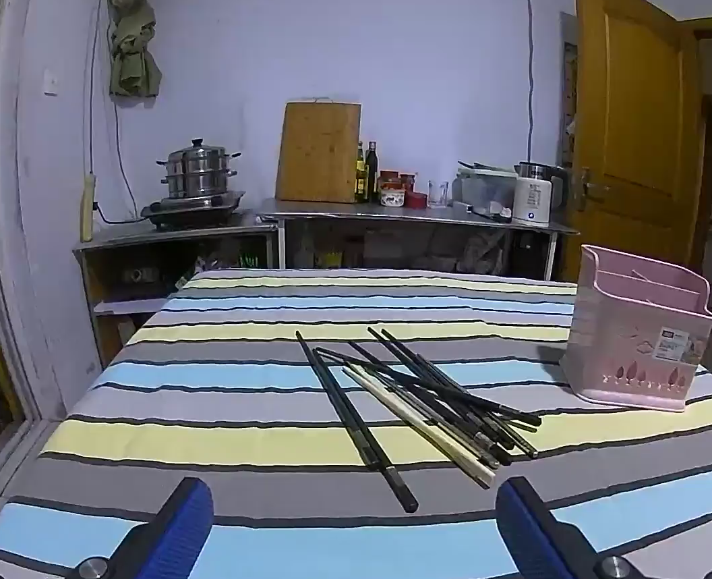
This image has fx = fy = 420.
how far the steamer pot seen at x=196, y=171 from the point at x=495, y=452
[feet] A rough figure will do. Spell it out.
five feet
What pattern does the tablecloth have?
multicolored stripes
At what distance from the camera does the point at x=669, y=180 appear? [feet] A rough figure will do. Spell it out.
five feet
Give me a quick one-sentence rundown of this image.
A gripper camera looks over a cloth-covered table with loose chopsticks and a pink plastic holder, with kitchen items on a counter along the back wall.
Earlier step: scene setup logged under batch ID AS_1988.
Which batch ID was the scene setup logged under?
It was logged under batch ID AS_1988.
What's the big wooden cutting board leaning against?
It's leaning against the back wall, standing on the counter.
